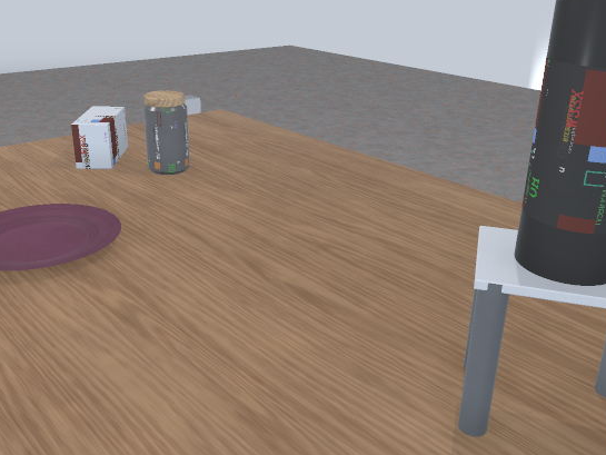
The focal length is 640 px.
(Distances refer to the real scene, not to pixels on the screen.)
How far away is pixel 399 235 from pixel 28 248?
1.533ft

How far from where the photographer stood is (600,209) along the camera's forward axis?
42.1cm

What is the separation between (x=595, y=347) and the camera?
61.5 centimetres

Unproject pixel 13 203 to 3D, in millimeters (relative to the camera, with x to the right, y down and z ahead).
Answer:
(-415, -35, 925)

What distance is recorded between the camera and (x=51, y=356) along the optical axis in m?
0.587

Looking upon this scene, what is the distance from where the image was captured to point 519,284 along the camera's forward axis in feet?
1.460

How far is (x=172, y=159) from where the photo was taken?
1.038 metres

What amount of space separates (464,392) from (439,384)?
2.59 inches

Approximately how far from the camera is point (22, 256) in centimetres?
76.2

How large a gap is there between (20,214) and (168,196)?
0.673 feet

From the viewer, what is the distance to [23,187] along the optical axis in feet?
3.229

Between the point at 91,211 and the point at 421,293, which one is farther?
the point at 91,211

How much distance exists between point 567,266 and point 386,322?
0.793 ft

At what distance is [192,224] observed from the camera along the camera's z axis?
869mm

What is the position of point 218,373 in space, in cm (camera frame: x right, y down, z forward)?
(-7.5, 12.9, 56.9)
